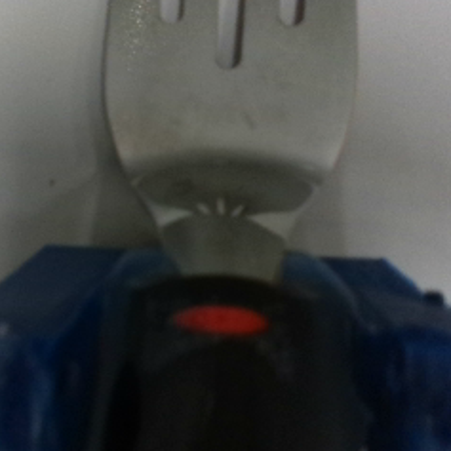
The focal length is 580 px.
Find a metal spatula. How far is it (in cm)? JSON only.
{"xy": [229, 86], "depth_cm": 9.3}
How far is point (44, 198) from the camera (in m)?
0.099
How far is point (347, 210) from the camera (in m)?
0.097
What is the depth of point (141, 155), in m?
0.092
